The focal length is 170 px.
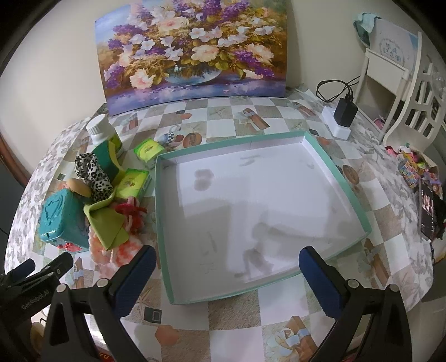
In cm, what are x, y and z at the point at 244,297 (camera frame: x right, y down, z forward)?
(2.2, 12.0, 18.0)

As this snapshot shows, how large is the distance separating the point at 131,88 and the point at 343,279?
2.016 feet

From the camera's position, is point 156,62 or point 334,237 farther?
point 156,62

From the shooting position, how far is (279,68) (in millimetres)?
385

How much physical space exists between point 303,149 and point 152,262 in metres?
0.326

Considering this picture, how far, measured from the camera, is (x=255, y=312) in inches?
6.57

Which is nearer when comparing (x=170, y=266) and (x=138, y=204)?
(x=170, y=266)

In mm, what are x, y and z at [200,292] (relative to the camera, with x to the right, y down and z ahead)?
(-31, 116, 182)

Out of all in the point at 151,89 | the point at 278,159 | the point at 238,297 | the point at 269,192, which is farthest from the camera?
the point at 151,89

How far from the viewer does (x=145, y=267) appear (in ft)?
0.291

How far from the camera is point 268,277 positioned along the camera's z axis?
190mm

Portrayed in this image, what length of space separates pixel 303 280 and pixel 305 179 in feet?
0.546

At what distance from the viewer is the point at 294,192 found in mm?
257

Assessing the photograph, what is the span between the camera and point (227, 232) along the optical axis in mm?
225

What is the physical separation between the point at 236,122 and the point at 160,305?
371mm

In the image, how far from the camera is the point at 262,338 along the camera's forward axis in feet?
0.480

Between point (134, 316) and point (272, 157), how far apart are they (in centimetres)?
33.5

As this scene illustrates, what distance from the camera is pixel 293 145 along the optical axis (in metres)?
0.318

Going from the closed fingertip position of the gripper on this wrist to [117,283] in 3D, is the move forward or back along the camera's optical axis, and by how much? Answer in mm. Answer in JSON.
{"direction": "back", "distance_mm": 66}

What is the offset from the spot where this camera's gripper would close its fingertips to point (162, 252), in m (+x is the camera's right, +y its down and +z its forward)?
(-0.080, 0.033, 0.065)

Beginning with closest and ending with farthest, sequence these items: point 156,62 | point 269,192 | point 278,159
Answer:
point 269,192
point 278,159
point 156,62

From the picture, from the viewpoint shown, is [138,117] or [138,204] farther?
[138,117]

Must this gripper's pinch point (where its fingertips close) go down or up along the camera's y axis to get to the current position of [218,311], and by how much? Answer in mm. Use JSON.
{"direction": "down", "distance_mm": 100}

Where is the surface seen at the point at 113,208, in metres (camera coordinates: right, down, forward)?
(-0.163, 0.017, 0.211)

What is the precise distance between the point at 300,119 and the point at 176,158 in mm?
317

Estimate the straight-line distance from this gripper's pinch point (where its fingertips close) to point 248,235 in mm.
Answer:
98

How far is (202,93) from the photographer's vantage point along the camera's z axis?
1.448ft
